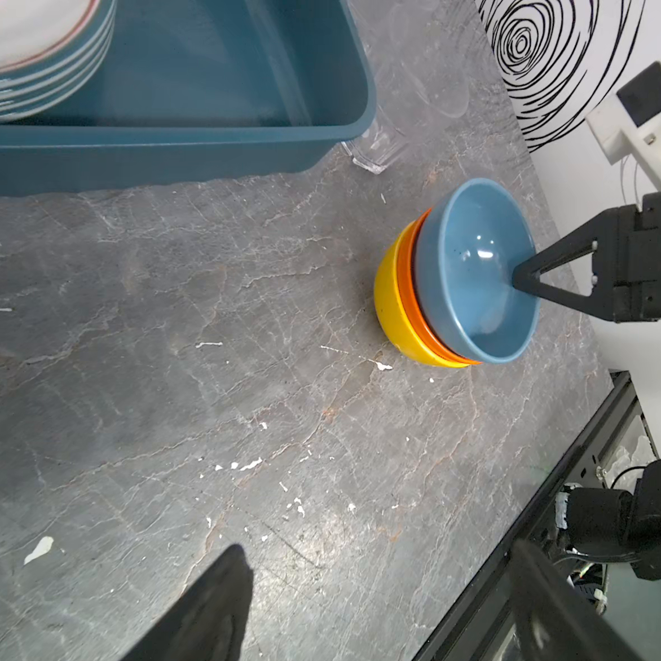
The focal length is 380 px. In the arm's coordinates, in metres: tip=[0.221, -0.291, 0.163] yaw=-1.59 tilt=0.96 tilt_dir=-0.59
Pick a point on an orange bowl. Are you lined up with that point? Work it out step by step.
Orange bowl: pixel (406, 245)
Spot straight below the gripper: (208, 510)
Gap right in the image ≈ 0.092 m
Gap up in the image ≈ 0.156 m
Image right, in the arm's axes = (cos(yaw), sin(yaw)) = (cos(-1.59), sin(-1.59)) = (-0.019, -1.000)
Image up, in the arm's axes = (-sin(yaw), cos(yaw)) = (1.000, -0.019)
Move = gap right × image right + gap up × image up = 0.092 × (-0.019, -1.000) + 0.156 × (1.000, -0.019) = (0.154, -0.095) m
Goal = tip + move = (0.221, -0.291) + (0.154, -0.095) = (0.375, -0.386) m
Distance to move = √(0.154² + (-0.095)²) = 0.181 m
Lined up (within 0.02 m)? 0.181 ≥ 0.02, so no
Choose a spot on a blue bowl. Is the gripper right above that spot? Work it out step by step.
Blue bowl: pixel (474, 238)
Spot straight below the gripper: (208, 510)
Gap right in the image ≈ 0.152 m
Gap up in the image ≈ 0.178 m
Image right, in the arm's axes = (cos(yaw), sin(yaw)) = (cos(-1.59), sin(-1.59)) = (-0.019, -1.000)
Image up, in the arm's axes = (-sin(yaw), cos(yaw)) = (1.000, -0.019)
Move = gap right × image right + gap up × image up = 0.152 × (-0.019, -1.000) + 0.178 × (1.000, -0.019) = (0.175, -0.155) m
Goal = tip + move = (0.221, -0.291) + (0.175, -0.155) = (0.396, -0.446) m
Distance to move = √(0.175² + (-0.155)²) = 0.234 m
Lined up (within 0.02 m)? 0.234 ≥ 0.02, so no
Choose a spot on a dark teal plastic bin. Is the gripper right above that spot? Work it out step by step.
Dark teal plastic bin: pixel (230, 88)
Spot straight below the gripper: (208, 510)
Gap right in the image ≈ -0.018 m, ignoring height (the point only appears right of the landing spot because of the viewpoint)
Gap up in the image ≈ 0.267 m
Image right, in the arm's axes = (cos(yaw), sin(yaw)) = (cos(-1.59), sin(-1.59)) = (-0.019, -1.000)
Image up, in the arm's axes = (-sin(yaw), cos(yaw)) = (1.000, -0.019)
Move = gap right × image right + gap up × image up = -0.018 × (-0.019, -1.000) + 0.267 × (1.000, -0.019) = (0.267, 0.013) m
Goal = tip + move = (0.221, -0.291) + (0.267, 0.013) = (0.488, -0.278) m
Distance to move = √(0.267² + 0.013²) = 0.267 m
Lined up (within 0.02 m)? 0.267 ≥ 0.02, so no
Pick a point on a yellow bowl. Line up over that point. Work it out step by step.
Yellow bowl: pixel (395, 322)
Spot straight below the gripper: (208, 510)
Gap right in the image ≈ 0.101 m
Gap up in the image ≈ 0.112 m
Image right, in the arm's axes = (cos(yaw), sin(yaw)) = (cos(-1.59), sin(-1.59)) = (-0.019, -1.000)
Image up, in the arm's axes = (-sin(yaw), cos(yaw)) = (1.000, -0.019)
Move = gap right × image right + gap up × image up = 0.101 × (-0.019, -1.000) + 0.112 × (1.000, -0.019) = (0.110, -0.103) m
Goal = tip + move = (0.221, -0.291) + (0.110, -0.103) = (0.331, -0.394) m
Distance to move = √(0.110² + (-0.103)²) = 0.151 m
Lined up before the move (within 0.02 m)? 0.151 ≥ 0.02, so no
